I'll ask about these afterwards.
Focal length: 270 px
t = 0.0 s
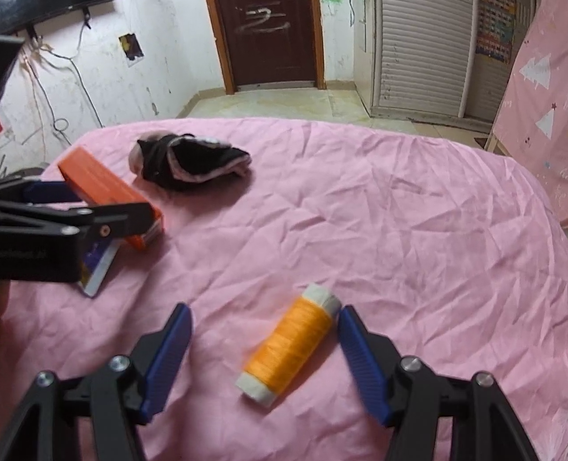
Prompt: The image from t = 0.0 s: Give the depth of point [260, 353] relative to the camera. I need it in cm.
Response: ~10.3 centimeters

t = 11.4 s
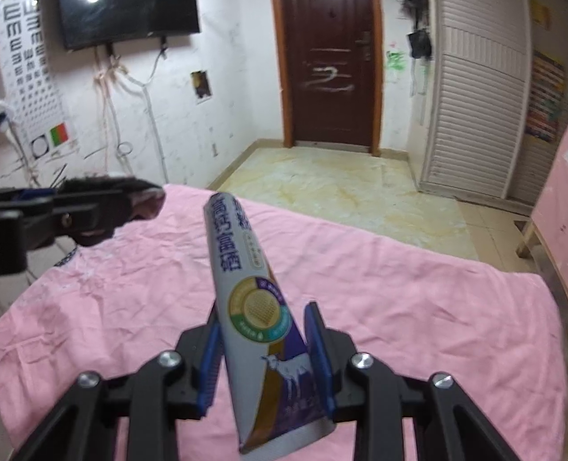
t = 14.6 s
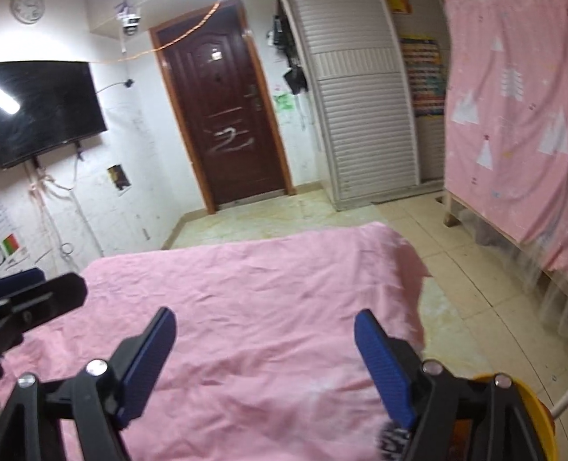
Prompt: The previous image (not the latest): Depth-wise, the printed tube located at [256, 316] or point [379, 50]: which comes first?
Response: the printed tube located at [256, 316]

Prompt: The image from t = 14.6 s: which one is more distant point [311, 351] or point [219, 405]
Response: point [311, 351]

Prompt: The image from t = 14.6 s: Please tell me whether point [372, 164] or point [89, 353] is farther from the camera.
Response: point [372, 164]

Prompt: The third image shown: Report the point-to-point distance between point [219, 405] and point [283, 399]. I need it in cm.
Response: ~5.4 centimeters

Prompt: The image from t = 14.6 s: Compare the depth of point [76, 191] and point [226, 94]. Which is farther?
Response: point [226, 94]

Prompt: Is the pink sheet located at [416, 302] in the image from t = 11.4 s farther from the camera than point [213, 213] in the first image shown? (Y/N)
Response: Y

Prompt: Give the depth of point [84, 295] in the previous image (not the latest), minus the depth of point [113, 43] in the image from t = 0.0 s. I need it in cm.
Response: -82.1 centimeters

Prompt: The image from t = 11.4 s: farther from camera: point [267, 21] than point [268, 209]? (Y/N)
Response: Y

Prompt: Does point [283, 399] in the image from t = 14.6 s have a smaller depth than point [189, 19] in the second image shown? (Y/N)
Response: Y

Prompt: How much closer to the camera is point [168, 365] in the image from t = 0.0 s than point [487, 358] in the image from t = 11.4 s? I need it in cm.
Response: 8.2 centimeters

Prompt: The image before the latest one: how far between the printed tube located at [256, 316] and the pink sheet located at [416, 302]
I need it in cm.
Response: ~17.9 centimeters

